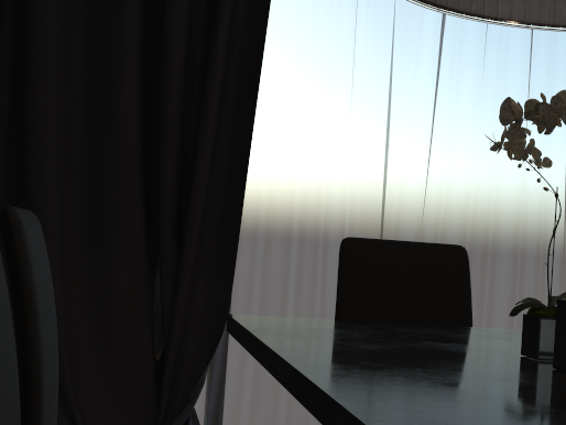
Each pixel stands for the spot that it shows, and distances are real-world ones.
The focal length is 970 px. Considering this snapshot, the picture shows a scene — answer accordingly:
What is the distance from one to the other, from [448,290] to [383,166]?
173 cm

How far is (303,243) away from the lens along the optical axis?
4.27m

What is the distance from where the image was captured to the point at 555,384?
136 centimetres

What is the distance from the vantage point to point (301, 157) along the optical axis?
4255 mm

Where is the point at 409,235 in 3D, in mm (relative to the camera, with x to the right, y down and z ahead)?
(570, 102, 4349)

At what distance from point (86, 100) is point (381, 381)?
283 cm

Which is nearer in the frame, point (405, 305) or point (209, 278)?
point (405, 305)

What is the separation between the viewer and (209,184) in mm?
4018

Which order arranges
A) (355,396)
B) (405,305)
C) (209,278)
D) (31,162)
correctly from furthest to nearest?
(209,278)
(31,162)
(405,305)
(355,396)

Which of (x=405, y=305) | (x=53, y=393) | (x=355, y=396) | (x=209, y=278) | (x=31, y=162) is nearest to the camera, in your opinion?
(x=355, y=396)

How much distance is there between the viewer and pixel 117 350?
3884 millimetres

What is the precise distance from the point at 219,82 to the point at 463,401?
9.61 ft

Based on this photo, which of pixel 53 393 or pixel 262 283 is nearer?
pixel 53 393

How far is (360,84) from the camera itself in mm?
4311

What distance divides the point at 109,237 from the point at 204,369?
2.16 ft

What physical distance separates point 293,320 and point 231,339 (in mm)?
2010

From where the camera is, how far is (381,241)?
8.76 feet

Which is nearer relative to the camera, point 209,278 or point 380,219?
point 209,278

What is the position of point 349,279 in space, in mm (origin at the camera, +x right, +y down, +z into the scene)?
(181, 181, 2615)

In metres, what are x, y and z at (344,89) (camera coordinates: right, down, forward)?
(0.27, -0.54, 4.27)

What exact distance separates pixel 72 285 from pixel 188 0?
1.23m

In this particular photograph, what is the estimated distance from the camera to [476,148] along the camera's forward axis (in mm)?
4424

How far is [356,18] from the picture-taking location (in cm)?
428
